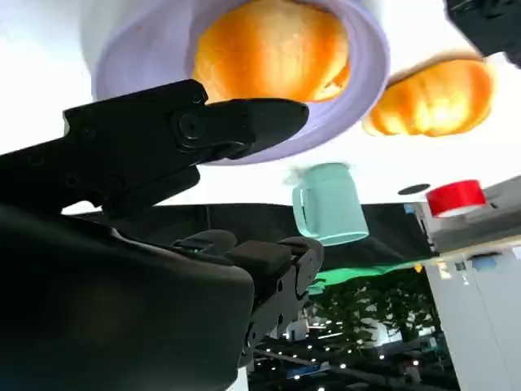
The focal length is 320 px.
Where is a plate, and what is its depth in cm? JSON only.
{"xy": [358, 89], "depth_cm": 24.1}
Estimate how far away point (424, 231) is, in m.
1.008
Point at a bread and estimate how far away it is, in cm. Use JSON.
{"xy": [273, 49], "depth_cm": 16.0}
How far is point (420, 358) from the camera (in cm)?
493.6
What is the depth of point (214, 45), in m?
0.165
